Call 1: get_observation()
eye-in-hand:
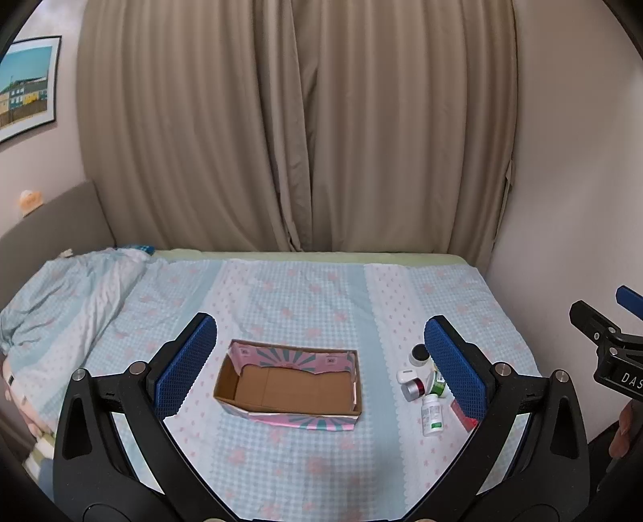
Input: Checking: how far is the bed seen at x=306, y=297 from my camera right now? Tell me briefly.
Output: Approximately 85.5 centimetres.
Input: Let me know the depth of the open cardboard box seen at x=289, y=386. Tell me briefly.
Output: Roughly 55.7 centimetres from the viewpoint.
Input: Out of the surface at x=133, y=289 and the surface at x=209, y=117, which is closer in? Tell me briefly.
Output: Going with the surface at x=209, y=117.
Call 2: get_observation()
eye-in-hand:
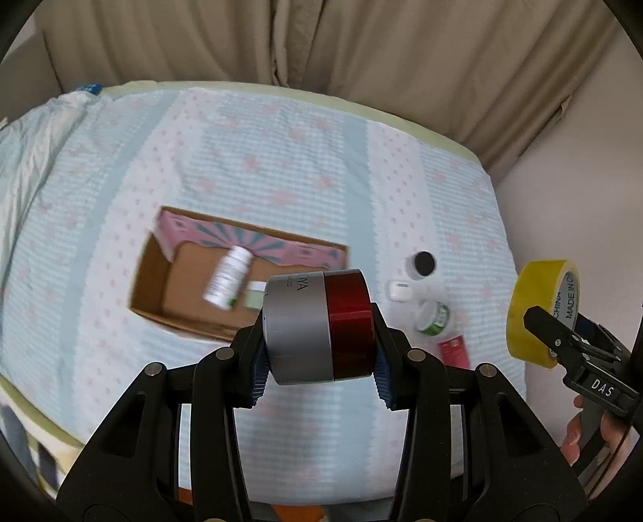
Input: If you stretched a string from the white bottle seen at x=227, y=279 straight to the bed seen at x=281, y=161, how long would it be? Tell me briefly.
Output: Looks like 30.1 centimetres.
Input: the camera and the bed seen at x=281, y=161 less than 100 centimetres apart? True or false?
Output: true
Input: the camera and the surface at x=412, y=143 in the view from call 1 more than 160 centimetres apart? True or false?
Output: false
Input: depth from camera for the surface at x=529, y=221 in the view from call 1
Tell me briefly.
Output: Looks like 71.0 centimetres.
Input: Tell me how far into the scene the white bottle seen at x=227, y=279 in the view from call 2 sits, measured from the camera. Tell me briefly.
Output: Roughly 37.6 centimetres.
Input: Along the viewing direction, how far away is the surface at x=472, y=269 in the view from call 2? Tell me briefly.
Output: The camera is 52.3 centimetres from the surface at x=472, y=269 in the view from call 2.
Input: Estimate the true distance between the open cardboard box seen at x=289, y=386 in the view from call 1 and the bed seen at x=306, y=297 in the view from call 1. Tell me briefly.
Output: My estimate is 34.9 centimetres.
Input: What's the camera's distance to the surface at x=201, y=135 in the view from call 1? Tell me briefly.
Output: 77.5 centimetres, roughly.
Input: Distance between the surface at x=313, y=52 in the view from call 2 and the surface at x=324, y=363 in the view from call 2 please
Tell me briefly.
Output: Just about 81.7 centimetres.
